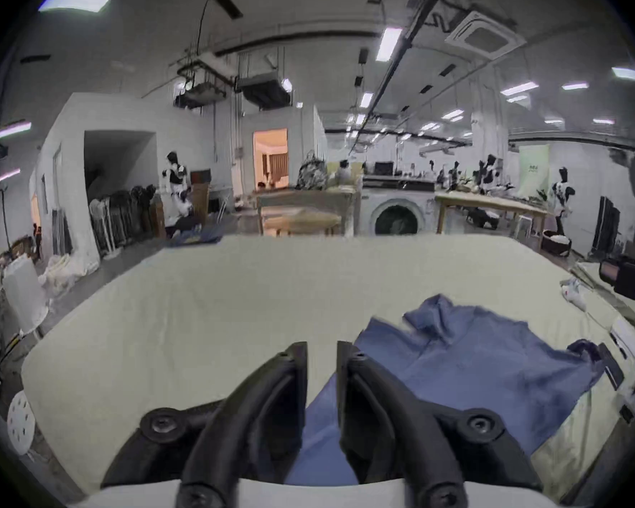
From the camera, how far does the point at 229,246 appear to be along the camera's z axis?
0.866 metres

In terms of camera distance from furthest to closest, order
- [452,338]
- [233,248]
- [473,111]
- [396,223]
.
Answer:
[473,111] → [396,223] → [233,248] → [452,338]

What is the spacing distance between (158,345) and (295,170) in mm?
6369

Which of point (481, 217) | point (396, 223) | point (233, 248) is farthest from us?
point (481, 217)

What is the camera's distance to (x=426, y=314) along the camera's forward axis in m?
0.394

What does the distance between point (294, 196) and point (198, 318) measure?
1.281m

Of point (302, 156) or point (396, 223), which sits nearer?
point (396, 223)

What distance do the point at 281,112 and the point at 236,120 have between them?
4.727ft

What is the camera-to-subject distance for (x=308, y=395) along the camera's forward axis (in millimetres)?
263

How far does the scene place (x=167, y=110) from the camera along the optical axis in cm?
328.4

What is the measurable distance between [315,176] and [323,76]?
8213mm

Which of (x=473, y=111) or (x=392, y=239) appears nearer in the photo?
(x=392, y=239)

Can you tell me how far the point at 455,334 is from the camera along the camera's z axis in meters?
0.347

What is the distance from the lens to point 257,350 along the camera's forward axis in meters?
0.343

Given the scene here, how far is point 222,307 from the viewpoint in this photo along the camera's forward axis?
0.454 meters

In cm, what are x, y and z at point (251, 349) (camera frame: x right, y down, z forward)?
(-12.4, 17.8, 34.3)

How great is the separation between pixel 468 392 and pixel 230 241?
3.342ft

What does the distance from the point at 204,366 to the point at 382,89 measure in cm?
738.8

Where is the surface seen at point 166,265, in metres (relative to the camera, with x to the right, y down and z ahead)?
(-0.593, 0.044, 0.662)

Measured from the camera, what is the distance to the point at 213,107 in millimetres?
4628

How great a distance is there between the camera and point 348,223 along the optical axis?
175.0 centimetres

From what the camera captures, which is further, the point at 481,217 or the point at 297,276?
the point at 481,217

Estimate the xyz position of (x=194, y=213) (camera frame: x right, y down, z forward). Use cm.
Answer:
(-227.6, -74.7, 328.6)
